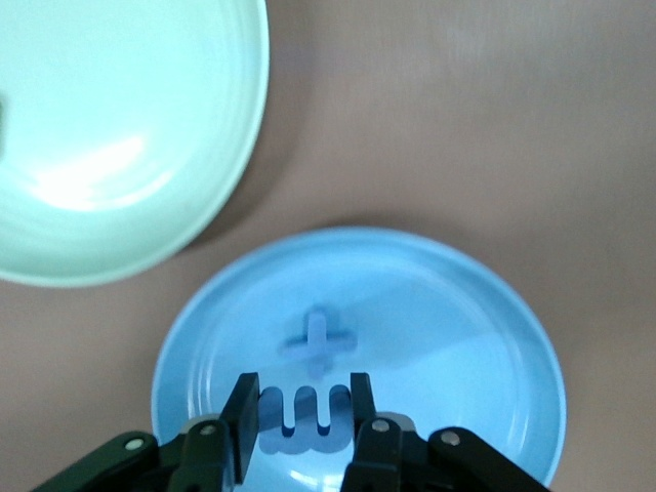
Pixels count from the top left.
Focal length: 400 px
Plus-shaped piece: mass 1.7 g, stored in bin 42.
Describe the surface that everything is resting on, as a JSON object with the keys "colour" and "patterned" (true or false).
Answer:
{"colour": "greyish brown", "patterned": false}
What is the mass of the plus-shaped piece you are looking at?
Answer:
The plus-shaped piece has a mass of 1.7 g.
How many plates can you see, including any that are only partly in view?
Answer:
Two
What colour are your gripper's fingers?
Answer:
Black
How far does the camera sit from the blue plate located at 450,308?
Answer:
19.1 cm.
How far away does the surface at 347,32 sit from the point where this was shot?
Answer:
17.6 cm.
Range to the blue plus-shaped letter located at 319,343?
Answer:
19.8 cm.
